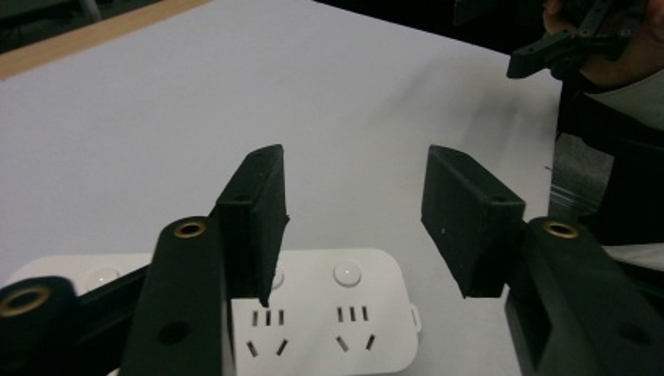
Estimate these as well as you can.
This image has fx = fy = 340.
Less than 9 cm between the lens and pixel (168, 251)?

yes

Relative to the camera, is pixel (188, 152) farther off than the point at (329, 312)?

yes

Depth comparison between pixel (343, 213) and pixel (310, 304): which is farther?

pixel (343, 213)

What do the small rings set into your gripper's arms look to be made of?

They look like brass or a similar gold-coloured metal.

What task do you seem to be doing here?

Possibly handling a power strip

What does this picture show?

A white tabletop seen between two black gripper fingers, with a white object with slots and round buttons near the bottom and part of a person's hand at the upper right.

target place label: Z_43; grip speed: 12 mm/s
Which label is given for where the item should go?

Z_43

